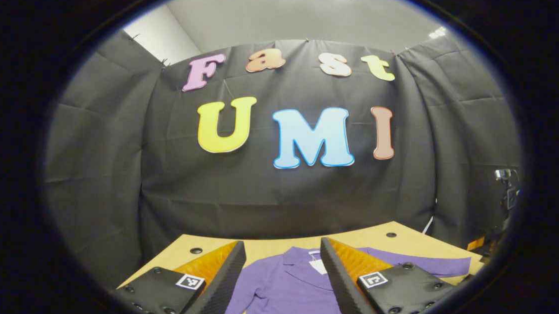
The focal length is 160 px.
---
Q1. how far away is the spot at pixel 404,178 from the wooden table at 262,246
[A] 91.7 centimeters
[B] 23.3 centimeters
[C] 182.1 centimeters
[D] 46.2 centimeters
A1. [A]

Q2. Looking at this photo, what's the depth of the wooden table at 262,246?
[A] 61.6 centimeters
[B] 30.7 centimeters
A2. [A]

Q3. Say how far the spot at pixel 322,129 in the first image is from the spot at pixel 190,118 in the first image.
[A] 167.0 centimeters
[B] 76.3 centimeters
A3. [B]

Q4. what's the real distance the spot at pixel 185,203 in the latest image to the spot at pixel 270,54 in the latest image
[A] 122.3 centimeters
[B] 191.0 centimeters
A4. [A]

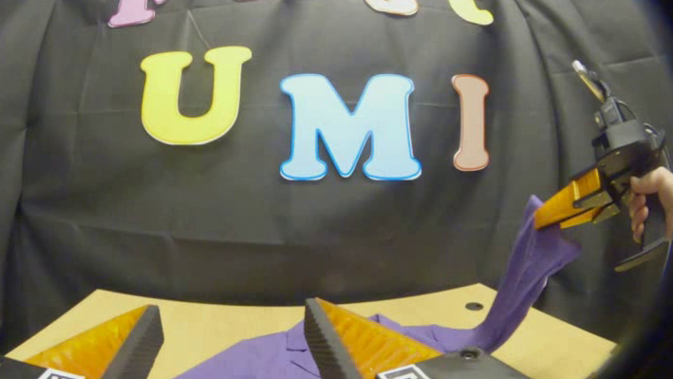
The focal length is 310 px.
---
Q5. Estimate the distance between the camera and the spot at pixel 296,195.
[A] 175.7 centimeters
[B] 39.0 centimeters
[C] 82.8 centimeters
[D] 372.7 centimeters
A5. [C]

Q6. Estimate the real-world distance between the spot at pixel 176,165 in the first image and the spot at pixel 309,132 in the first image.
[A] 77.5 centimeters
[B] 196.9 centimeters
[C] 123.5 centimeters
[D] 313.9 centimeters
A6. [A]

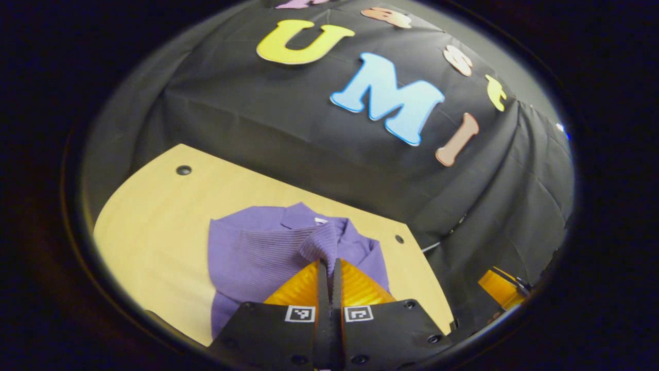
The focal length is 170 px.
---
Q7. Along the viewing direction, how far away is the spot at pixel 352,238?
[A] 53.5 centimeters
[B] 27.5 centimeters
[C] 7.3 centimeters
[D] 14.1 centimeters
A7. [A]

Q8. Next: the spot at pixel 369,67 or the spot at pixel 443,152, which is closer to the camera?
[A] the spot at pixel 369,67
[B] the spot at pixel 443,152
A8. [A]

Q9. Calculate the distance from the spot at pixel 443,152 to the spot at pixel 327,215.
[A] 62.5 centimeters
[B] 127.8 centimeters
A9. [A]

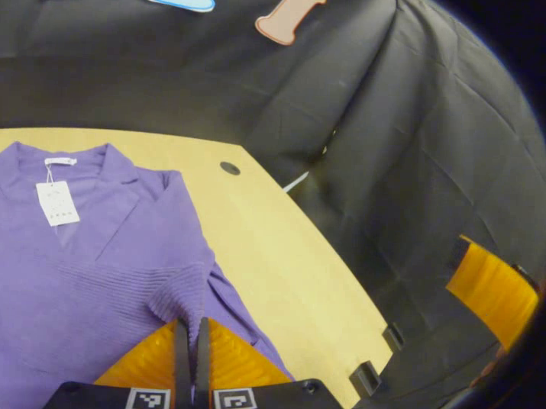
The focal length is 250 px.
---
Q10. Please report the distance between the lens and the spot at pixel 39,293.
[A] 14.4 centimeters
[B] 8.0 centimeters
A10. [A]

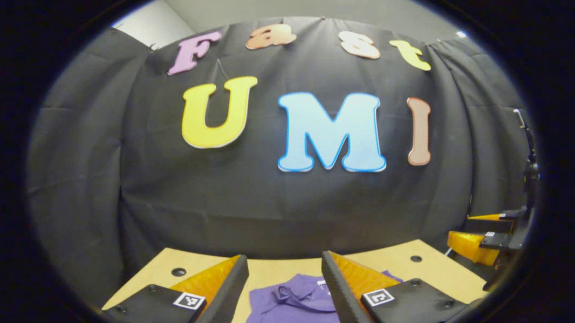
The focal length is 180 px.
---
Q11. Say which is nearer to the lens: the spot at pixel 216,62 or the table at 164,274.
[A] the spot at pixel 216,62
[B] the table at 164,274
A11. [B]

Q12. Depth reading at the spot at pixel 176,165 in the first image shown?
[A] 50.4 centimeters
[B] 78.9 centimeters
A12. [B]

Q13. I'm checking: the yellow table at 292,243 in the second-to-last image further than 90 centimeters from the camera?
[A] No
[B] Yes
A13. [A]

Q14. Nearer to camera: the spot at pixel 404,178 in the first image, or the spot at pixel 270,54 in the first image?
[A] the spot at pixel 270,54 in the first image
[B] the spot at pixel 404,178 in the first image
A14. [B]

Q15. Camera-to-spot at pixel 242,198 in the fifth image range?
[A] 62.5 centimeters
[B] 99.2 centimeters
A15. [A]

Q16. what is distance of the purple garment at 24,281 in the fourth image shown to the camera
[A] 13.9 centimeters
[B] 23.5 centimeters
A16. [A]

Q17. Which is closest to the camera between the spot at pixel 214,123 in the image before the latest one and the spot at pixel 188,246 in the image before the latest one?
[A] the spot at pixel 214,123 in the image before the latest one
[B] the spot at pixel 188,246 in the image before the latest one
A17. [B]

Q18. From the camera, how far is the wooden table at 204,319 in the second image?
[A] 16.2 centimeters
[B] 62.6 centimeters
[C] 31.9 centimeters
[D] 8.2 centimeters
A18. [B]

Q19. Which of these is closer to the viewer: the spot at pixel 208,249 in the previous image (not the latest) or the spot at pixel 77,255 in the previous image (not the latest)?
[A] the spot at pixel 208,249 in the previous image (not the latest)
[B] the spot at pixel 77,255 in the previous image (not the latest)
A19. [B]

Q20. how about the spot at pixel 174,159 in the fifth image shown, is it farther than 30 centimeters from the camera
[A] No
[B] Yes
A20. [B]

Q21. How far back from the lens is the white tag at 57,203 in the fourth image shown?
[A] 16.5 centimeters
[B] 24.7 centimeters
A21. [B]

